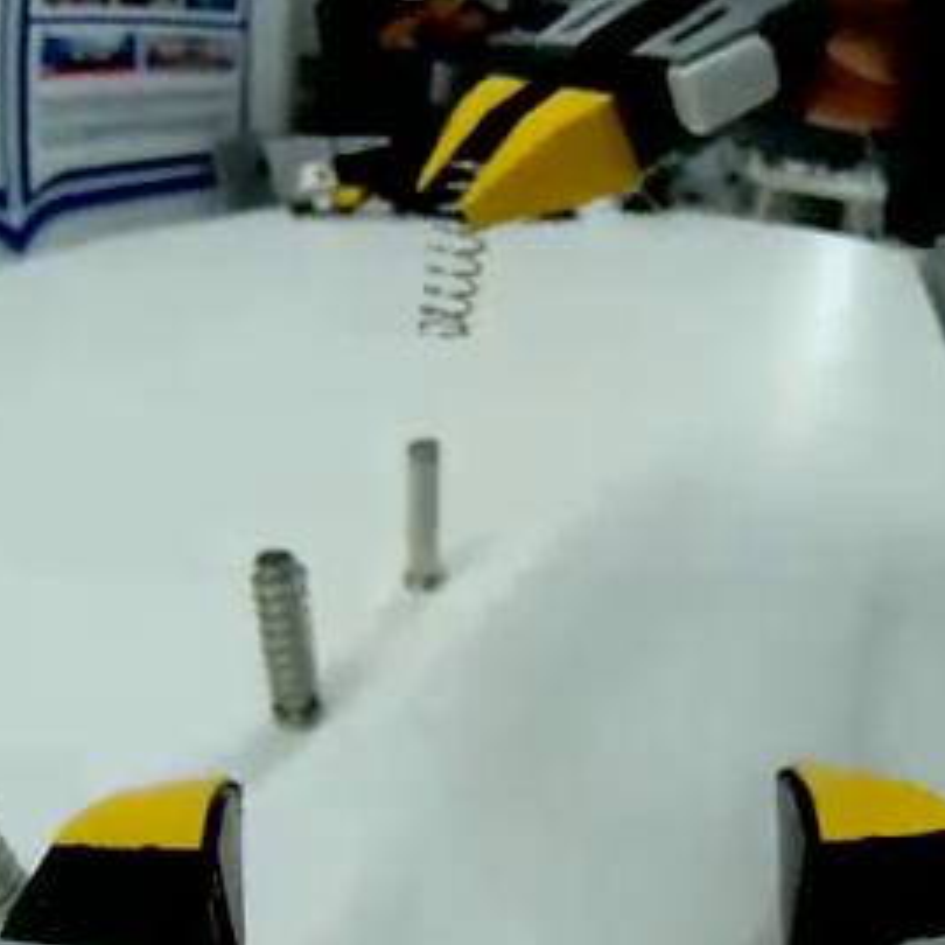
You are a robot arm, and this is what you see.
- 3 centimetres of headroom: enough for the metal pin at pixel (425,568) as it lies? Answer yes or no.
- no
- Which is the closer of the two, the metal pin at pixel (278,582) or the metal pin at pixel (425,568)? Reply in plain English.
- The metal pin at pixel (278,582), by the look of it.
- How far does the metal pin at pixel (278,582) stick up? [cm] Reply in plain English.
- It's 5.6 centimetres tall.
